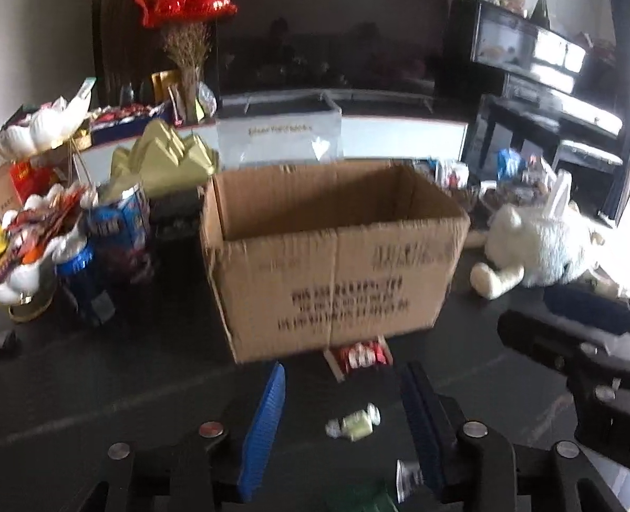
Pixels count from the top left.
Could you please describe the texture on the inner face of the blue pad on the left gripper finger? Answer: The blue pad appears to have a fine, ridged or bumpy texture.
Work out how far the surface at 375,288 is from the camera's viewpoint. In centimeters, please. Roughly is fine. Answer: 29 centimetres
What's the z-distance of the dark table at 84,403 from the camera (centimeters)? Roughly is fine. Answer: 27 centimetres
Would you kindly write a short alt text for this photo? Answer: A robot gripper reaches over a dark tabletop with wrapped sweets, an open cardboard box and assorted household items.
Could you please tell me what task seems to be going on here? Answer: The gripper seems to be positioned to pick up small wrapped items from the tabletop, perhaps to put them in the open box.
